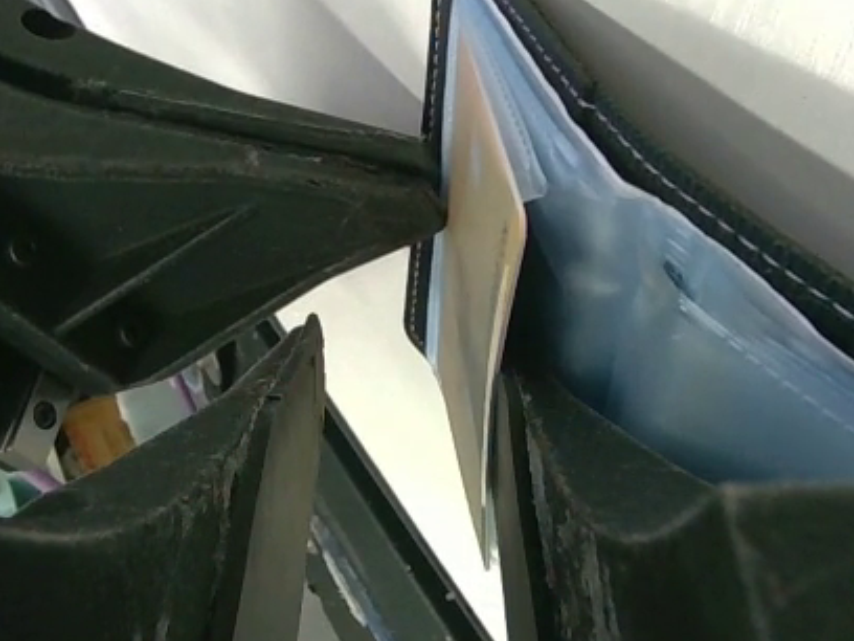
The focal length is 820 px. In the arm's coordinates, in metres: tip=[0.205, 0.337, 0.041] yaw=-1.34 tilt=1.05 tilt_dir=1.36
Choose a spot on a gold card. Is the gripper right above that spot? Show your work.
Gold card: at (480, 246)
Going straight down, the gripper lands at: (466, 319)
Gap right in the picture ≈ 0.005 m
Gap up in the picture ≈ 0.018 m
Picture right, in the arm's axes = (cos(yaw), sin(yaw)) = (cos(-1.34), sin(-1.34)) = (0.229, -0.973)
Picture up, in the arm's axes = (-sin(yaw), cos(yaw)) = (0.973, 0.229)
Move = gap right × picture right + gap up × picture up = 0.005 × (0.229, -0.973) + 0.018 × (0.973, 0.229) = (0.019, -0.001) m
New position = tip + move = (0.205, 0.337) + (0.019, -0.001) = (0.224, 0.336) m
Length of the move = √(0.019² + (-0.001)²) = 0.019 m
Lined up (within 0.02 m)? 0.019 < 0.02, so yes
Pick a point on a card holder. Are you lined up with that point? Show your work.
Card holder: at (662, 308)
Going straight down, the gripper lands at: (466, 319)
Gap right in the picture ≈ 0.047 m
Gap up in the picture ≈ 0.029 m
Picture right, in the arm's axes = (cos(yaw), sin(yaw)) = (cos(-1.34), sin(-1.34)) = (0.229, -0.973)
Picture up, in the arm's axes = (-sin(yaw), cos(yaw)) = (0.973, 0.229)
Move = gap right × picture right + gap up × picture up = 0.047 × (0.229, -0.973) + 0.029 × (0.973, 0.229) = (0.039, -0.039) m
New position = tip + move = (0.205, 0.337) + (0.039, -0.039) = (0.244, 0.298) m
Length of the move = √(0.039² + (-0.039)²) = 0.055 m
Lined up (within 0.02 m)? 0.055 ≥ 0.02, so no
